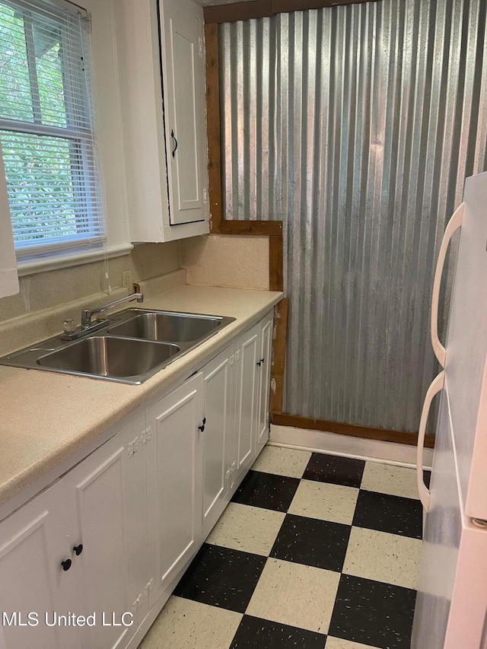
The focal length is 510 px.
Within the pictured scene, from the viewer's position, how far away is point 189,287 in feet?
9.68

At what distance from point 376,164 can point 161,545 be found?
1.93m

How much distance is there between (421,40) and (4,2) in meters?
1.70

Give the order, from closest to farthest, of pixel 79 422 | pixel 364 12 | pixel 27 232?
pixel 79 422, pixel 27 232, pixel 364 12

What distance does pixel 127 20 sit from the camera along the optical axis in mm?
2172

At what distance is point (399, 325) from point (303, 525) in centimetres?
109

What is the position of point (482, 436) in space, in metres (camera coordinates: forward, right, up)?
(0.72, 0.34, -0.16)

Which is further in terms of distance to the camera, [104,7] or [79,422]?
[104,7]

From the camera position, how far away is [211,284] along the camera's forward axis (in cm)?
298

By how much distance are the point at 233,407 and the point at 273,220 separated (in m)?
1.04

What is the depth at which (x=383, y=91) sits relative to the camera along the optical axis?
2.39m

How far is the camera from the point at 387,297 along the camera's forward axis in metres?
2.61

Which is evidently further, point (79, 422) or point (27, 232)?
point (27, 232)

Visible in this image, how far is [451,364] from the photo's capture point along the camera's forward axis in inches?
45.6

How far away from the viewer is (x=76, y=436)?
1.19m

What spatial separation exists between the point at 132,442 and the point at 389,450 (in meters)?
1.77

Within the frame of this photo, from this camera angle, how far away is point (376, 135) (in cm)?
245

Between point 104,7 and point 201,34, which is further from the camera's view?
point 201,34

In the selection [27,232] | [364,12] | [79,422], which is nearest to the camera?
[79,422]

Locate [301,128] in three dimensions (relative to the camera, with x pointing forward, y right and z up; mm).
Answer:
(2559, 291, 977)

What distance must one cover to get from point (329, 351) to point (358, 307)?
0.29m

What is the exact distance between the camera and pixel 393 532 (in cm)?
226

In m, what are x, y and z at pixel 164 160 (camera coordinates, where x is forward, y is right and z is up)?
(2.34, -0.36, 0.75)
